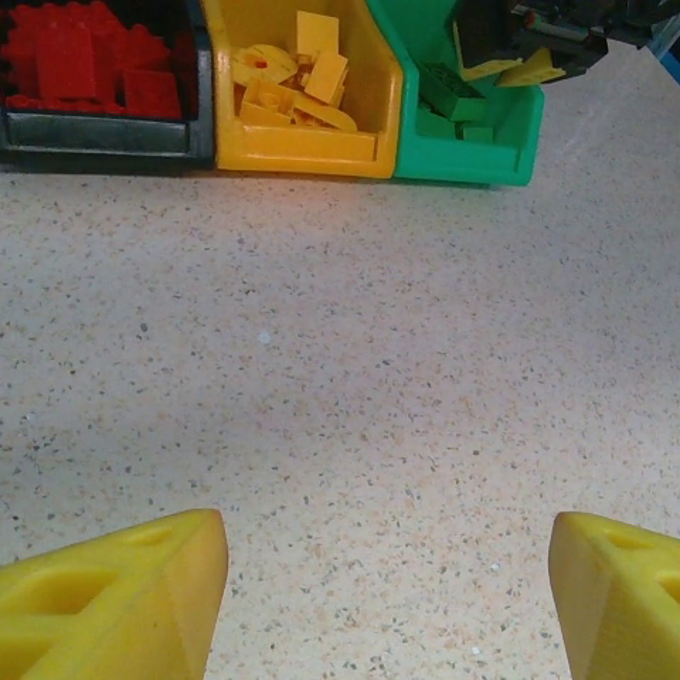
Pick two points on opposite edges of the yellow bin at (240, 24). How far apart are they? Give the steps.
Real size ~ 11.9 cm
Edge pixels: (214, 89), (400, 89)
Apparent size = 400 - 214 = 186 px
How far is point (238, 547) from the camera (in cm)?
25.0
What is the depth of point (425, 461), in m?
0.305
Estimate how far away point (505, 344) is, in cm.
37.2
